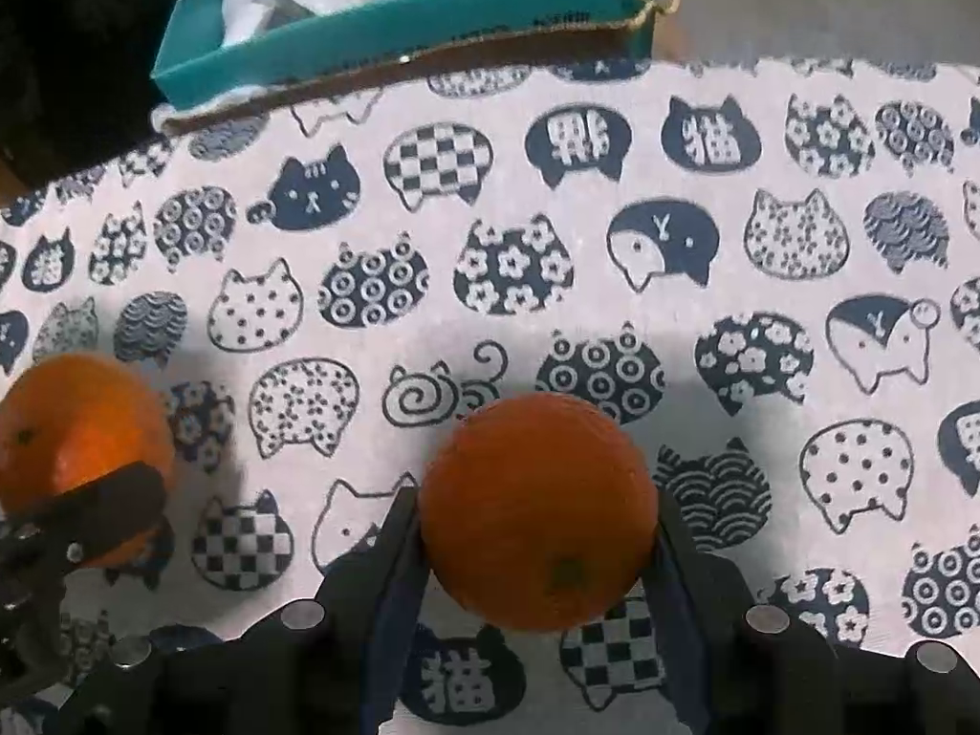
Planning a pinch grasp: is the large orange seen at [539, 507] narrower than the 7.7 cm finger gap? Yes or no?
yes
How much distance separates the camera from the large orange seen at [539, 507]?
~0.090 m
